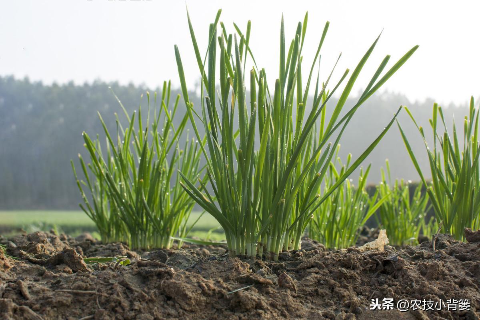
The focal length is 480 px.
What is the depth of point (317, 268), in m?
0.473
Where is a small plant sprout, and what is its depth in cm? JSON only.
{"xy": [282, 131], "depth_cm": 50.2}
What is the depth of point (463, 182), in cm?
61.9
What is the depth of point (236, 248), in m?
0.506
